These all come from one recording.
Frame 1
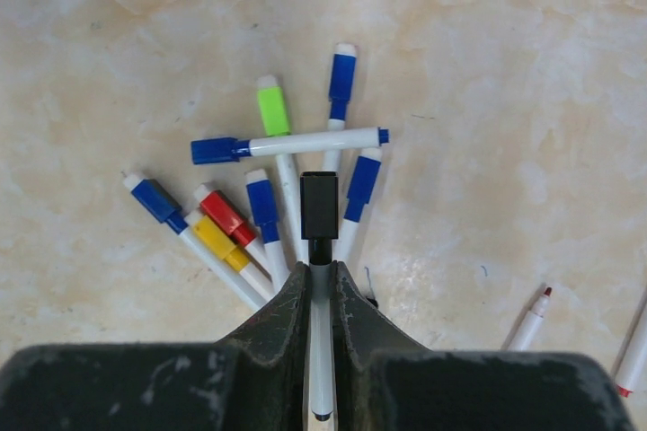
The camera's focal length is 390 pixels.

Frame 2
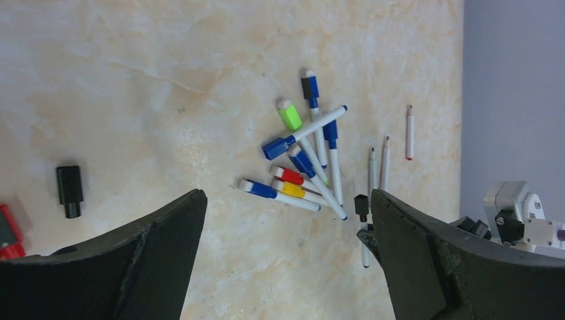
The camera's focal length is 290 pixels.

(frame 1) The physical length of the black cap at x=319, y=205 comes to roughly 3 centimeters.
